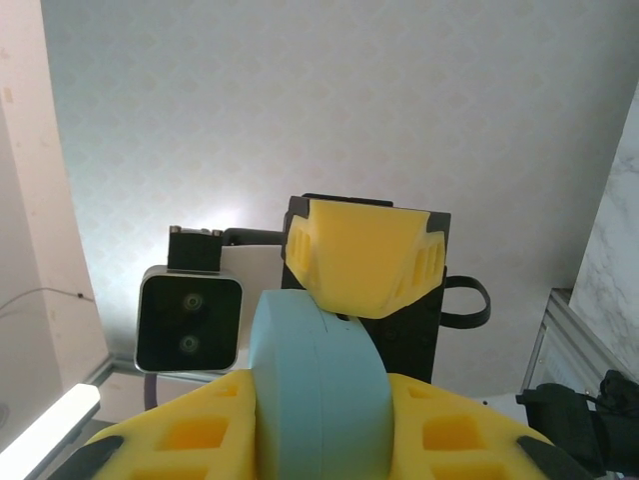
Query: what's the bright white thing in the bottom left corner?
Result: a lit tube light
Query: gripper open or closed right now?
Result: closed on an object
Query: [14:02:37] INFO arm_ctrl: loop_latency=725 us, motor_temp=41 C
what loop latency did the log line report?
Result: The loop latency was 725 us.
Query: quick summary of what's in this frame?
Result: An upward view of a patterned pale ceiling, with yellow gripper fingers around a light blue rounded object and a black device with two round lenses to the left.
Query: The spot at <350, 258> is how far from the spot at <82, 325>, in cm?
Result: 226.2
Query: Distance, the point @ <317, 385> to the spot at <7, 259>, in cm?
Result: 214.5
